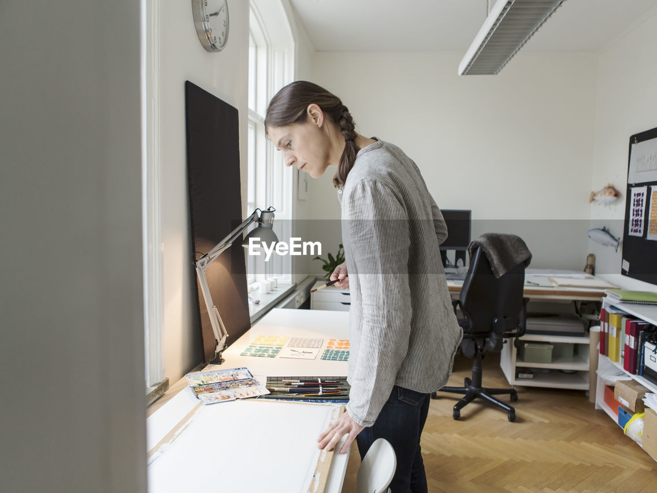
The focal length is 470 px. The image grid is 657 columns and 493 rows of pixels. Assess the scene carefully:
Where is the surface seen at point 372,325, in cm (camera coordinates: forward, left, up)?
(102, -10, -17)

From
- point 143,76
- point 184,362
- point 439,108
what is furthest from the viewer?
point 439,108

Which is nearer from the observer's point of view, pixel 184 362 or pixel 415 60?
pixel 184 362

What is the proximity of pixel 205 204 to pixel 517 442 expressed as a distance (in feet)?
7.32

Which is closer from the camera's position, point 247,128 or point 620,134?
point 247,128

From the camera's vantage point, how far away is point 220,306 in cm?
197

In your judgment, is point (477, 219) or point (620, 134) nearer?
point (620, 134)

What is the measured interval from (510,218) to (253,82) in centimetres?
262

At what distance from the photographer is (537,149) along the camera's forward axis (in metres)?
4.34

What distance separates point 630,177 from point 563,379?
63.3 inches

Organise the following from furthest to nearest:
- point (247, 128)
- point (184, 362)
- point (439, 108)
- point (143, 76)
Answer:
point (439, 108) → point (247, 128) → point (184, 362) → point (143, 76)

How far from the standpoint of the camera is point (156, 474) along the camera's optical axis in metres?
1.02

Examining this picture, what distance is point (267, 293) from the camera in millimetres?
3381

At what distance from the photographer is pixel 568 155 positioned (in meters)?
4.29

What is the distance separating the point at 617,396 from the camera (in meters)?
2.86

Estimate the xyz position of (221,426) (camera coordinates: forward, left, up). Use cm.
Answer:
(126, 28, -48)

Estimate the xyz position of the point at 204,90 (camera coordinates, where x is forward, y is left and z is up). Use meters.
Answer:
(1.83, 0.48, 0.60)

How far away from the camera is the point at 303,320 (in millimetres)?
2419

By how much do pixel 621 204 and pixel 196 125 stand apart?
341 centimetres

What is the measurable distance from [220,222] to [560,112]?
364 centimetres

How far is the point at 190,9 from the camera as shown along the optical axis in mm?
1729

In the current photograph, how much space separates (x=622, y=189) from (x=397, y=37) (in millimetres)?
2277

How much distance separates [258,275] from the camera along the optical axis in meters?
3.44
